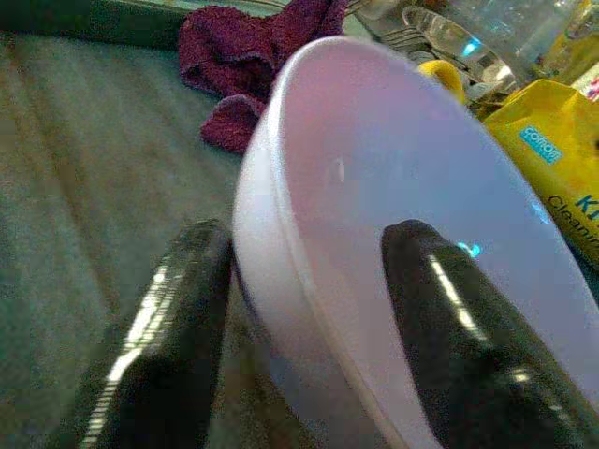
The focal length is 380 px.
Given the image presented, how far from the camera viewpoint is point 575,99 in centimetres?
22.7

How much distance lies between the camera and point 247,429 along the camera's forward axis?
0.372 feet

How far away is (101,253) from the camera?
128mm

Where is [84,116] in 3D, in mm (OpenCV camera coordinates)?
(-90, -43, 160)

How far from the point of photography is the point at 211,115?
176 millimetres

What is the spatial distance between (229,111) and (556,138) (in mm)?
187

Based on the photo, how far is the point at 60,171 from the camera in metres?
0.14

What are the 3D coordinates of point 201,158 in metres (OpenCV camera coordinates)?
(-0.044, -0.027, 0.171)

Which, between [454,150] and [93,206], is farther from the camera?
[454,150]

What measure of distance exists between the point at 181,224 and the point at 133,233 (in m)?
0.02

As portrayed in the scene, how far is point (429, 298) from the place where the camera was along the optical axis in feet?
0.23

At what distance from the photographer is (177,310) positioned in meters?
0.06

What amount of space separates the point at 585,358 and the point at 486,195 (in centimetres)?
7.8

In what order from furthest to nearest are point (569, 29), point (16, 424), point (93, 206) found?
point (569, 29) → point (93, 206) → point (16, 424)

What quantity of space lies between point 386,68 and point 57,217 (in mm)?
125

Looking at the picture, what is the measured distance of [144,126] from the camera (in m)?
0.17

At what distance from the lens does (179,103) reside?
0.613 ft

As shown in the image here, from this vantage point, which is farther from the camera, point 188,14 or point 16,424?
point 188,14

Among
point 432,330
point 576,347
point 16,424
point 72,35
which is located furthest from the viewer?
point 72,35

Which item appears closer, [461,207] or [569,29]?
[461,207]

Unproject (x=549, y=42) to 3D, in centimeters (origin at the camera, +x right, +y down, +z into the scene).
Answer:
(30.9, -21.7, 46.5)

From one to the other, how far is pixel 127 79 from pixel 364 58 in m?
0.12

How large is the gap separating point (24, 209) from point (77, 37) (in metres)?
0.11
